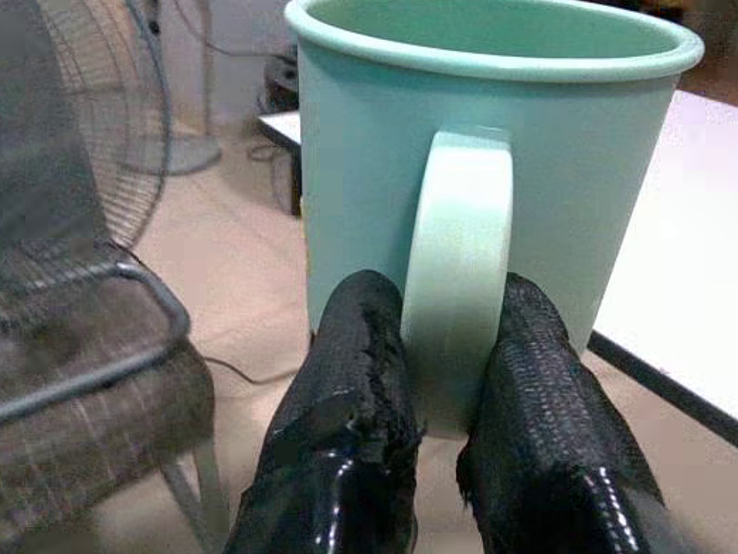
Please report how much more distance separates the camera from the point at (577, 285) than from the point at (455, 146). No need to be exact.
3 centimetres
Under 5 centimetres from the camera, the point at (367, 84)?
No
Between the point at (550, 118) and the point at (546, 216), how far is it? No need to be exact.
2 centimetres
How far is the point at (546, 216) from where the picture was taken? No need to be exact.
10 centimetres
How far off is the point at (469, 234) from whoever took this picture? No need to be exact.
7 centimetres
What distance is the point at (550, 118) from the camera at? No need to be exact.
9 centimetres
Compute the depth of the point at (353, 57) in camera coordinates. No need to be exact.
9 centimetres
